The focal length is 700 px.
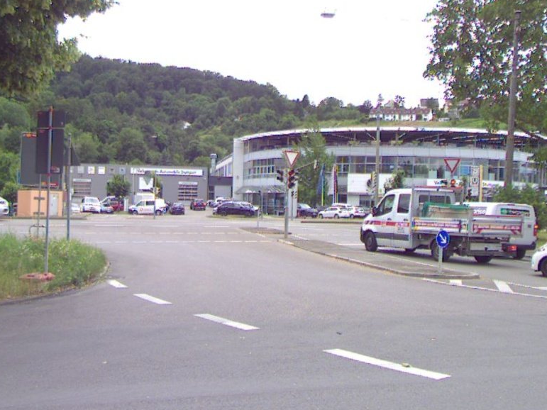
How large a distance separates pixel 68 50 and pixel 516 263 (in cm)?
1406

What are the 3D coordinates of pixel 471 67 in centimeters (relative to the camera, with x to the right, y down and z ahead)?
(1238, -847, 4676)

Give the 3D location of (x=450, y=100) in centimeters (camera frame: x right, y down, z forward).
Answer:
(1075, -625, 4536)

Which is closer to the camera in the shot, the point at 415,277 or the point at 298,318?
the point at 298,318

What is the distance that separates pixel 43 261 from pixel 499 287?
9.50m

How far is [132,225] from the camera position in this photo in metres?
30.4

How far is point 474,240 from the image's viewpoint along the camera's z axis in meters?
22.5

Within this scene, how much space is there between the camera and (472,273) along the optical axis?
56.0 feet

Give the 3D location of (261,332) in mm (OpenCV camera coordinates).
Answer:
(-172, 1470, 8433)

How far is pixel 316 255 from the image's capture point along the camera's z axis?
68.9 ft

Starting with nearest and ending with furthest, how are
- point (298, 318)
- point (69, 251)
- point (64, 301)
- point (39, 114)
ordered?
point (298, 318) < point (64, 301) < point (39, 114) < point (69, 251)

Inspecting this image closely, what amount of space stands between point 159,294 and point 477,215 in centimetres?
1309

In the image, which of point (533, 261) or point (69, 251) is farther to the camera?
point (533, 261)

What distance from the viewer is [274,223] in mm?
36034

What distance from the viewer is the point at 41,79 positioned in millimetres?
13163

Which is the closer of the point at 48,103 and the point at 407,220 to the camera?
the point at 48,103

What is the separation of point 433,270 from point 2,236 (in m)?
10.8

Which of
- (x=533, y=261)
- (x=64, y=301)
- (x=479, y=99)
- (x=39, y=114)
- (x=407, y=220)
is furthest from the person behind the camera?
(x=479, y=99)

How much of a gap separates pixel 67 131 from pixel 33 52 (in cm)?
1004

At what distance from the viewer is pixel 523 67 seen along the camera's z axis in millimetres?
43082

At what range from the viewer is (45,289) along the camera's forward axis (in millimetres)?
12394

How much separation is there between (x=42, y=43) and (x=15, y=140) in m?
10.6

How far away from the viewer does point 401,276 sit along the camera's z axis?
15593 millimetres
